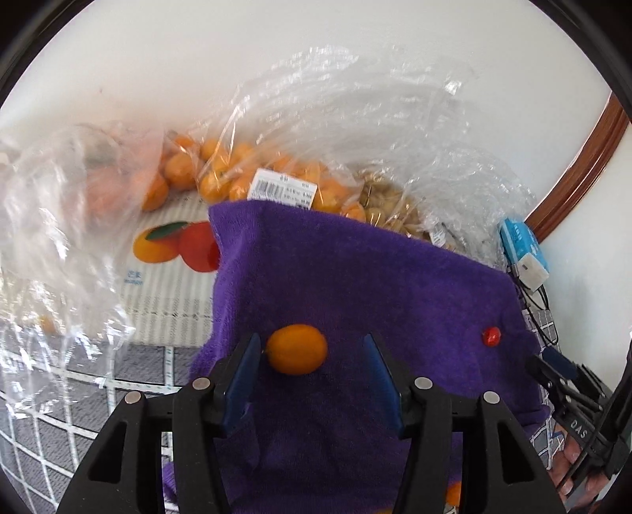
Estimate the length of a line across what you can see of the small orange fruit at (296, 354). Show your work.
Actual size ≈ 3.1 cm
Edge pixels: (296, 324), (296, 375)
Size in pixels = 375 - 324 = 51 px
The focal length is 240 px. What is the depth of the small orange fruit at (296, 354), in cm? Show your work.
Distance = focal length × actual size / size in pixels = 240 × 3.1 / 51 = 14.6 cm
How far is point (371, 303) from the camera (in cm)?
19.6
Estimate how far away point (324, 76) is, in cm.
16.0
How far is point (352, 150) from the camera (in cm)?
23.1
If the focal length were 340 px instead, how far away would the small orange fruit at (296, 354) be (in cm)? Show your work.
Distance = focal length × actual size / size in pixels = 340 × 3.1 / 51 = 20.7 cm
